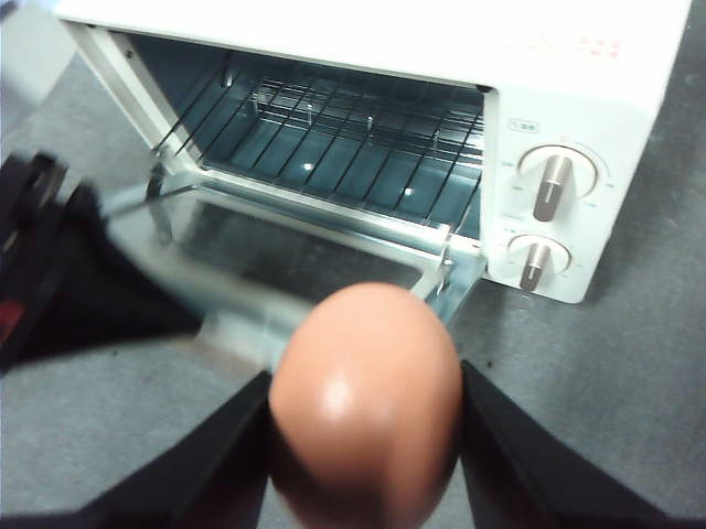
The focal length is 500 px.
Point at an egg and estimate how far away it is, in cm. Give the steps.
Pixel: (366, 386)
Edge pixels: (269, 406), (460, 406)
Span in pixels = 460 - 269 = 191 px
Actual span ~ 3.8 cm
Distance from the camera = focal length * actual span / span in pixels = 500 * 3.8 / 191 = 9.9 cm
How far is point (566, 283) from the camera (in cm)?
32.3
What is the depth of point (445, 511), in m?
0.315
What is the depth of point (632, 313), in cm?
35.8
